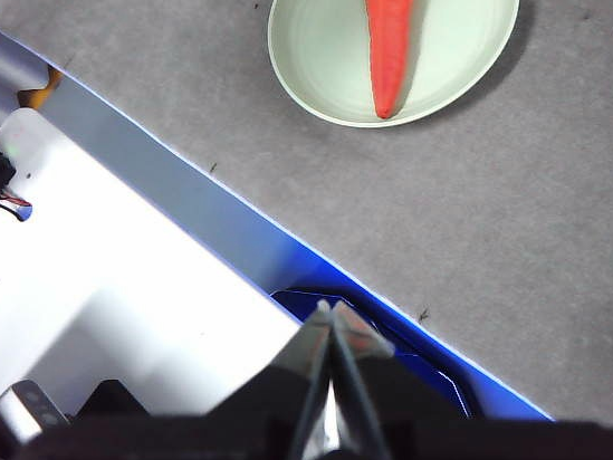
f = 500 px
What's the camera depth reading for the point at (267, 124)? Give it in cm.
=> 43.0 centimeters
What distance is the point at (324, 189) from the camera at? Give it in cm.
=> 39.9 centimeters
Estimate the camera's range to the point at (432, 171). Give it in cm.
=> 37.3 centimeters
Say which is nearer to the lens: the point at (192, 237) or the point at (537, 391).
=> the point at (537, 391)
